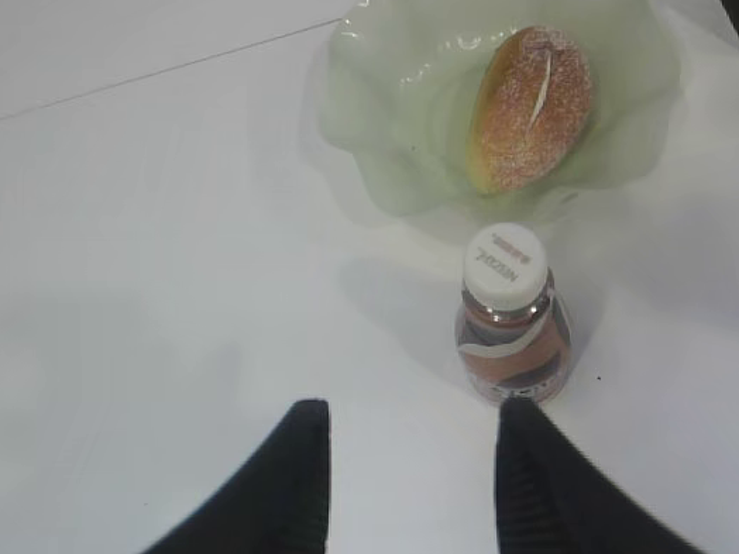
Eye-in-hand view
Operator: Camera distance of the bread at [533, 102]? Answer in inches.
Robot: About 15.8 in.
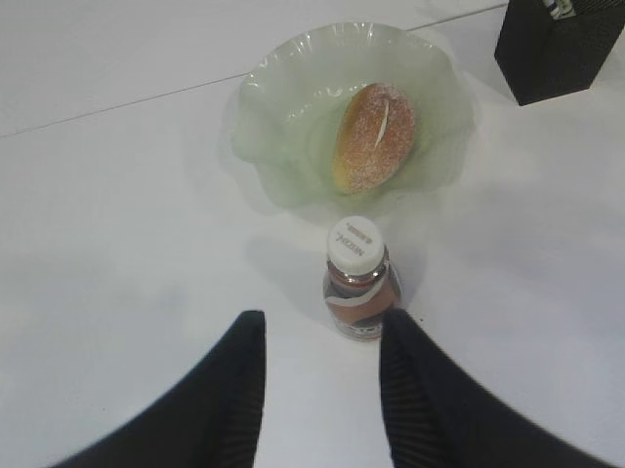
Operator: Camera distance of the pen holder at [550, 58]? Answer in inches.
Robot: About 16.6 in.
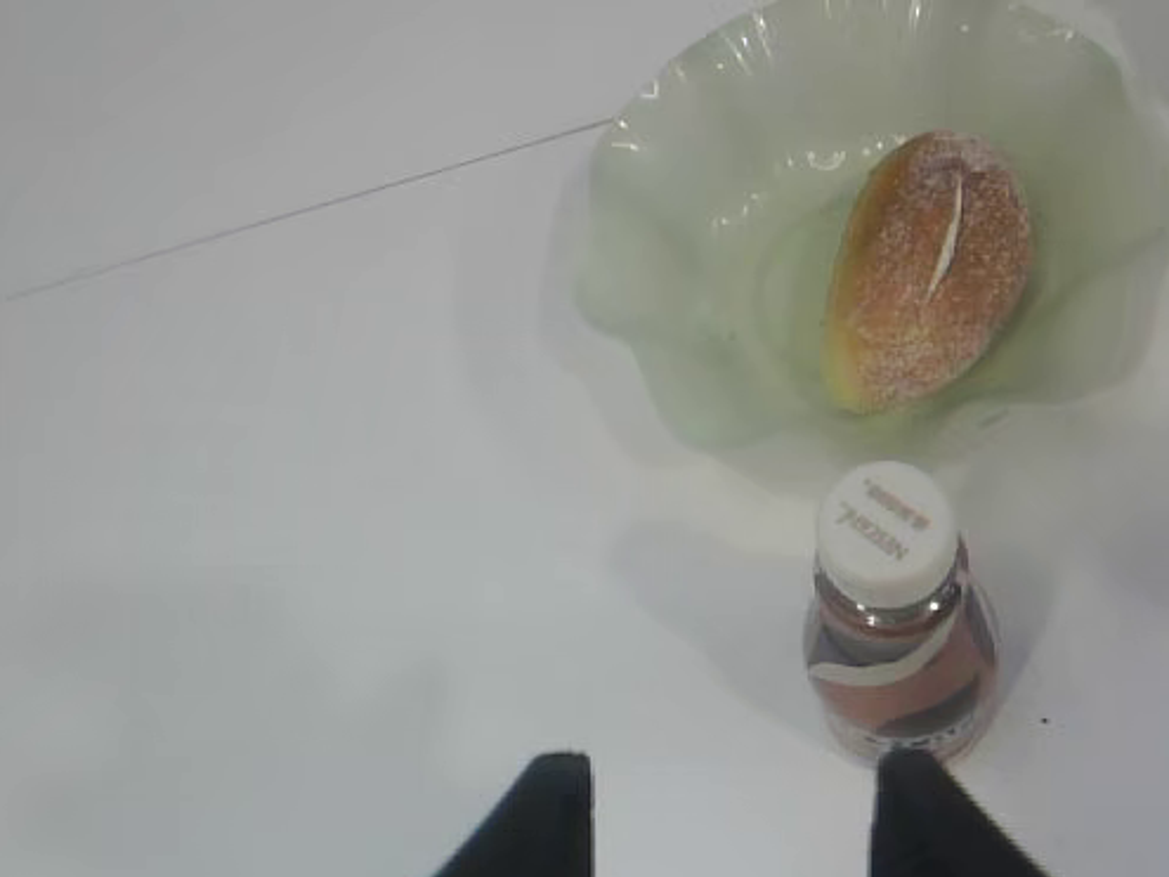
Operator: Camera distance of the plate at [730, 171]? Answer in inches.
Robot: About 19.1 in.
